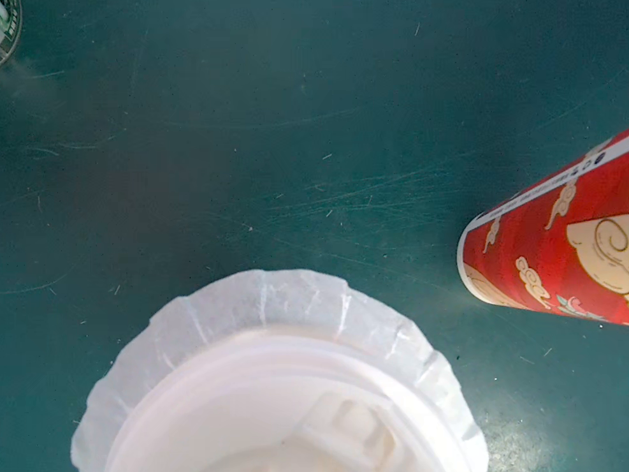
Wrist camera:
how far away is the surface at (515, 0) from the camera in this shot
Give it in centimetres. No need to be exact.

around 31 centimetres

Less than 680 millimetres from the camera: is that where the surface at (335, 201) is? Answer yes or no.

yes

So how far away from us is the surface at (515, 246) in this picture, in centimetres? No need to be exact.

around 21 centimetres

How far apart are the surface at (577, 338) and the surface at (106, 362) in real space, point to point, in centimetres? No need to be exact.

around 31 centimetres

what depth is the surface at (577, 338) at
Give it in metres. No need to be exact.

around 0.30 metres

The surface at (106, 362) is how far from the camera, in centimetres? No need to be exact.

around 26 centimetres

